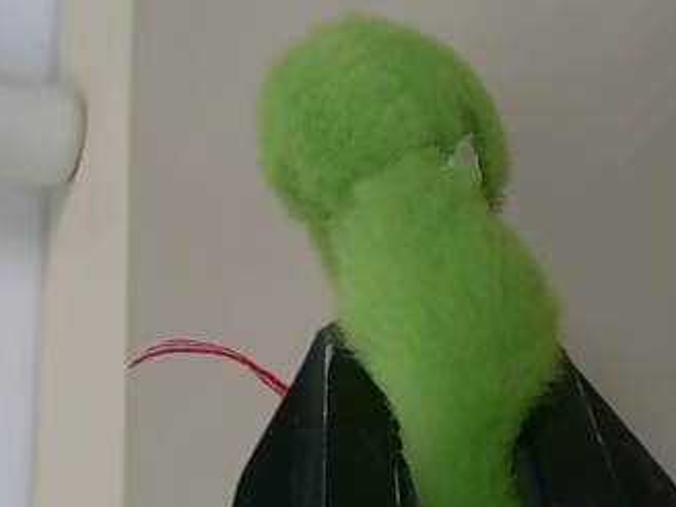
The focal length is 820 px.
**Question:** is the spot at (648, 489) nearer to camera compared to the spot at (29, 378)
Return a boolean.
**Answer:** true

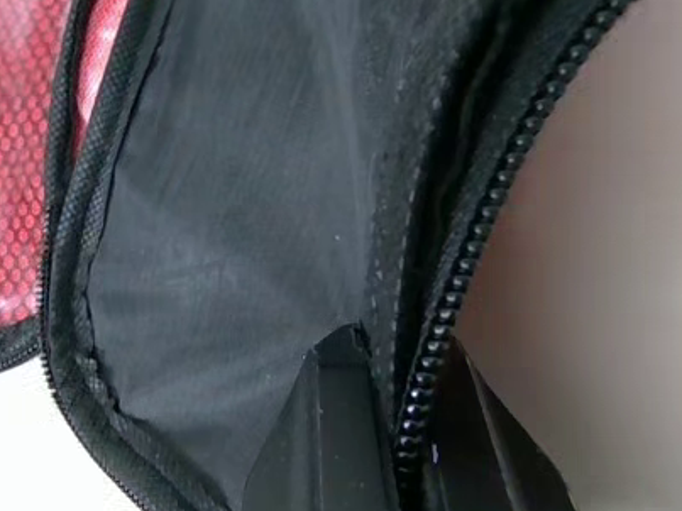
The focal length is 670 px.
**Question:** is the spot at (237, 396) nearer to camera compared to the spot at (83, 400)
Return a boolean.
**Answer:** true

